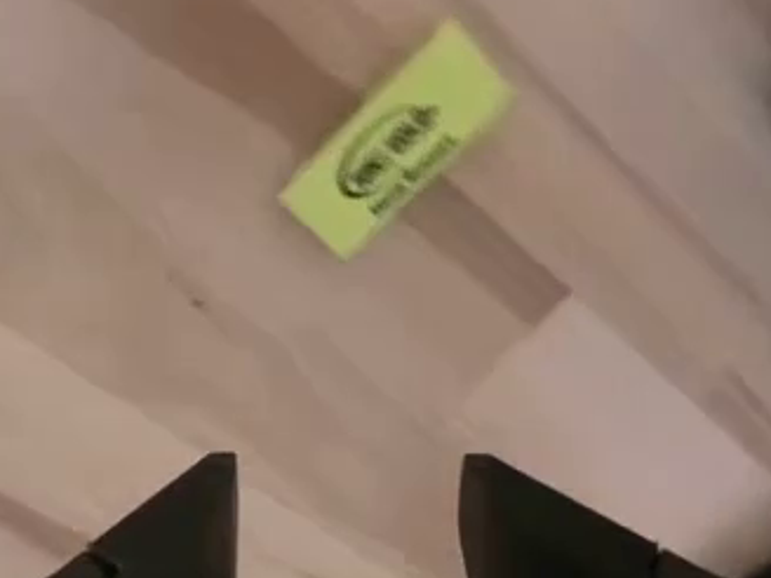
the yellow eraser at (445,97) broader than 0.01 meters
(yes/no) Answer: yes
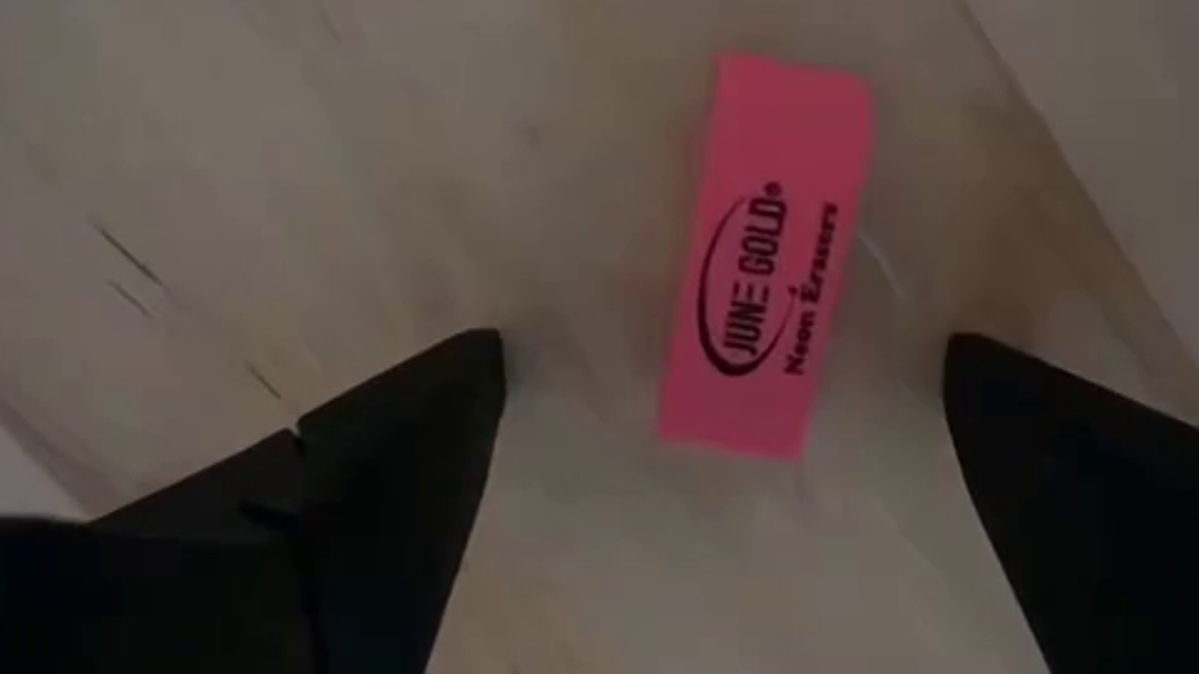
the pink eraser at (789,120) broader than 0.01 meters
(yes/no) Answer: yes
